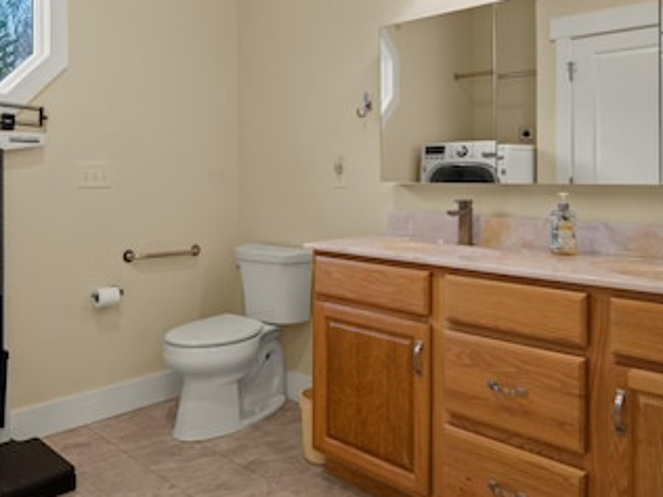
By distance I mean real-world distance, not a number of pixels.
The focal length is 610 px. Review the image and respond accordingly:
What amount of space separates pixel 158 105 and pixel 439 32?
1.43 m

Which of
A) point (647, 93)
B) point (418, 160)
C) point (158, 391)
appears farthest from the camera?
point (158, 391)

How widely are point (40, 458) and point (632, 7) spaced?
2.67 meters

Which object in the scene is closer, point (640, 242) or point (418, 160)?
point (640, 242)

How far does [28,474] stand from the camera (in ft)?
7.25

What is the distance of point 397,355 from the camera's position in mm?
2126

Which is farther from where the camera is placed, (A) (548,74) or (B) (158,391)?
(B) (158,391)

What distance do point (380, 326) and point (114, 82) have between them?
5.71 feet

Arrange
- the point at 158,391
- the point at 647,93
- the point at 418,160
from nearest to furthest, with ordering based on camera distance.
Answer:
the point at 647,93 < the point at 418,160 < the point at 158,391

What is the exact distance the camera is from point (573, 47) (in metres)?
2.21

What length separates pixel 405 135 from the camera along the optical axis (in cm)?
266

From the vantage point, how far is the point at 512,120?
237 cm

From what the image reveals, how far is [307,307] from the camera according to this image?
3.02 m

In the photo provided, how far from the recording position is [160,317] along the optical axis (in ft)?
10.2

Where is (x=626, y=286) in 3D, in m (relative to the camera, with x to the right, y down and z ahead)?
(0.71, 0.08, 1.63)

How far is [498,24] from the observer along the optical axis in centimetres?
236

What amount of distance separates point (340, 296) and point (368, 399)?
365mm

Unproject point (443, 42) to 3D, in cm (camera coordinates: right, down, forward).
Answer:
(45, -85, 251)

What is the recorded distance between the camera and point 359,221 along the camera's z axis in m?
2.91

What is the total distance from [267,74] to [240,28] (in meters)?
0.38

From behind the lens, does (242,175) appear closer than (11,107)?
No

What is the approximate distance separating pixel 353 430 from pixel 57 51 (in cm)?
203

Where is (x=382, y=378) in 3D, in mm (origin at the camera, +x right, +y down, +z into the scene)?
(161, 431, 2172)
